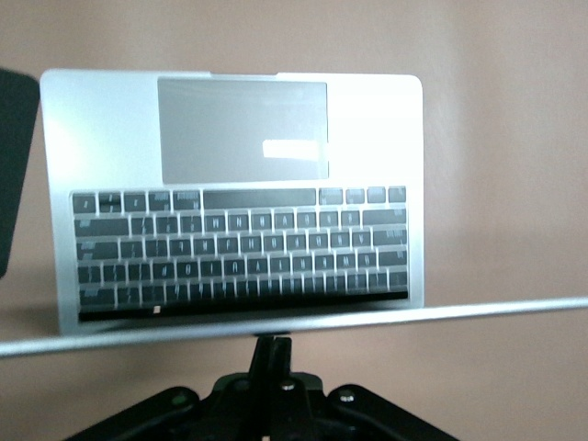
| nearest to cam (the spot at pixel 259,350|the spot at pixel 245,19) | The spot at pixel 259,350 |
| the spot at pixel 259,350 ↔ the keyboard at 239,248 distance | 15.2 centimetres |
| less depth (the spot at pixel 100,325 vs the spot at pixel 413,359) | The spot at pixel 100,325 |
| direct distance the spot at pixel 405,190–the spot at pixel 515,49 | 16.8 centimetres |
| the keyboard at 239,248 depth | 29.2 centimetres |
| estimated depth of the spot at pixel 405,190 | 31.0 centimetres |
